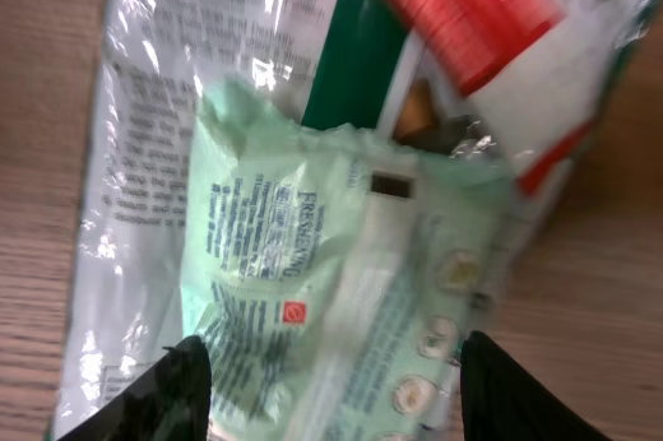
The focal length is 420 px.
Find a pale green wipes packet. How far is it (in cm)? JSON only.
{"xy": [343, 222], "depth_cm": 8.9}
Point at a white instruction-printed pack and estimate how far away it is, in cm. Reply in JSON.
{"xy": [313, 38], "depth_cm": 9.8}
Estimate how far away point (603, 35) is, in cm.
8.9
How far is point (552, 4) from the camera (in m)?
0.086
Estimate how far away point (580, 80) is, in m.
0.091
